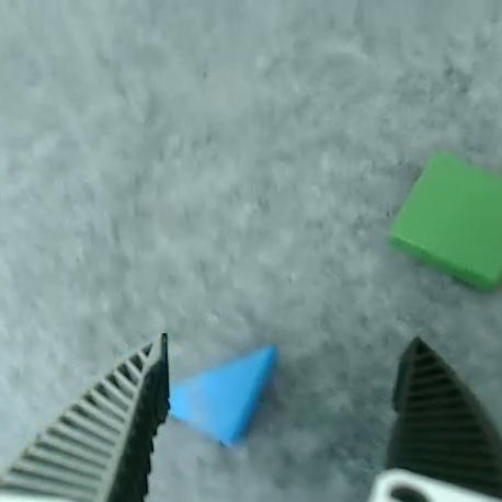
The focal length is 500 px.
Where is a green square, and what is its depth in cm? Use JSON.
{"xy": [466, 219], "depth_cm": 13.9}
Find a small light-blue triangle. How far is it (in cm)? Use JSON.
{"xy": [225, 392], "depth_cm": 13.2}
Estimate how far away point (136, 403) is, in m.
0.10
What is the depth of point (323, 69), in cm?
17.8
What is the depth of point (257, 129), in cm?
17.3
